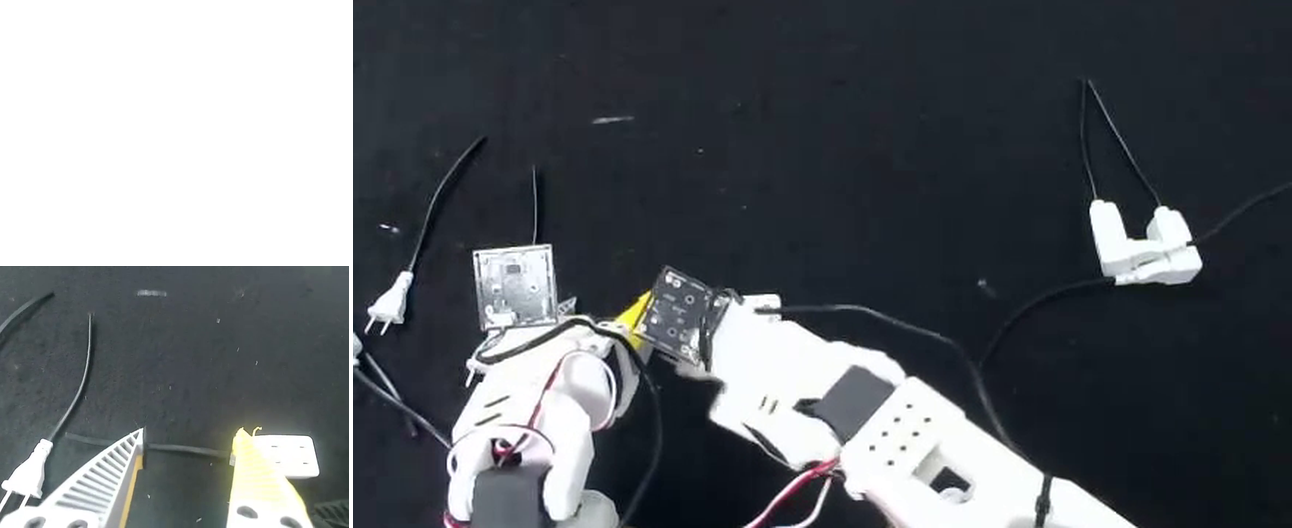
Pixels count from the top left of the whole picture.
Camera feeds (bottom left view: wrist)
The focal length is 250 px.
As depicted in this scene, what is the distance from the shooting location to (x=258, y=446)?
104 mm

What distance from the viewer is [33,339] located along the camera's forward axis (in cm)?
23.1

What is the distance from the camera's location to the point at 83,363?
22.3cm

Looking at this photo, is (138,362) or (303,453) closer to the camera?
(303,453)

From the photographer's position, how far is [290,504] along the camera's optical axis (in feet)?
0.243

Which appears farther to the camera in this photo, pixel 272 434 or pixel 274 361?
pixel 274 361

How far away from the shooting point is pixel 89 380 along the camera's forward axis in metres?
0.216

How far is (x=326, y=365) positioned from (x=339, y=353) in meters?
0.024

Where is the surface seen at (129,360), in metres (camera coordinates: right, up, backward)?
(-0.036, 0.031, -0.230)

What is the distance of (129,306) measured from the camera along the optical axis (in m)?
0.261

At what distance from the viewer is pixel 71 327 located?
9.48 inches

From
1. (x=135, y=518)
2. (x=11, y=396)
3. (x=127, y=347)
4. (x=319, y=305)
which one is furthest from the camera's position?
(x=319, y=305)

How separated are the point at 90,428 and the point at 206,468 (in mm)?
96

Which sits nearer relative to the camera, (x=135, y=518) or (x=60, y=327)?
(x=135, y=518)

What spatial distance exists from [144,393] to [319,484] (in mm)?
157

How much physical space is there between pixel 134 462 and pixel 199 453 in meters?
0.103

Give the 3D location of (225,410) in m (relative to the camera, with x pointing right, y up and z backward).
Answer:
(0.050, -0.015, -0.216)

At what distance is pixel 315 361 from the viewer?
25.0 centimetres

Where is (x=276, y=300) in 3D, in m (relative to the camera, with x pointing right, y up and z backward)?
(0.124, 0.106, -0.285)

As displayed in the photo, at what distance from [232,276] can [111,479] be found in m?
0.286

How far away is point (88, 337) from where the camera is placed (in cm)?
23.7

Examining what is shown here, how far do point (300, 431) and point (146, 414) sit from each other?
0.132 m

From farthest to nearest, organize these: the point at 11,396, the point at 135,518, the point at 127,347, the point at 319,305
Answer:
the point at 319,305
the point at 127,347
the point at 11,396
the point at 135,518
